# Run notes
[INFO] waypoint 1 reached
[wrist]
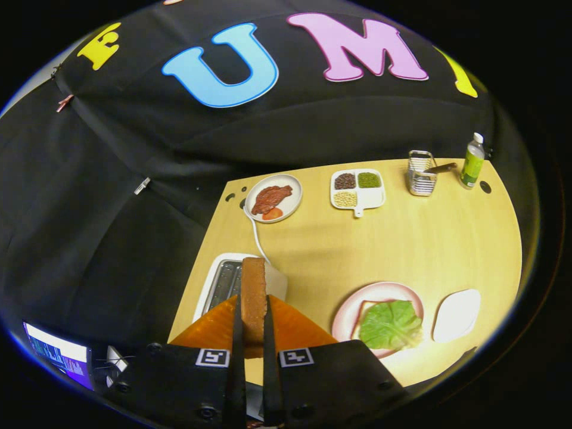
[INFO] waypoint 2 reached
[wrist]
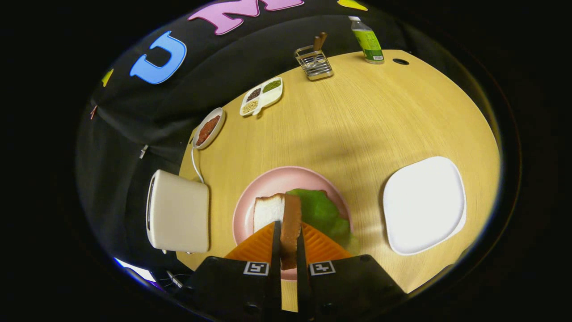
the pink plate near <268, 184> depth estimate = 0.256 m.
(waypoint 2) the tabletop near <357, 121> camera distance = 0.231 m.
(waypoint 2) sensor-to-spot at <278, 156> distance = 0.289 m.
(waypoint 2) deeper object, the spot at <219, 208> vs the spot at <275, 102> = The spot at <275, 102>.
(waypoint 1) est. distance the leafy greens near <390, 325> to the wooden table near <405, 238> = 0.239 m.
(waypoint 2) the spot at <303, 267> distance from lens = 0.069 m.
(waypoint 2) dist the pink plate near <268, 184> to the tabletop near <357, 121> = 0.205 m.
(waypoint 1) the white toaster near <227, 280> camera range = 0.330 m.
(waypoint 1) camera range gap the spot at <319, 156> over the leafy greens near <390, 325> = 0.402 m.
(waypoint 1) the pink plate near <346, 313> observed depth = 0.355 m.
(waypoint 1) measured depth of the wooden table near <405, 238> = 0.424 m.
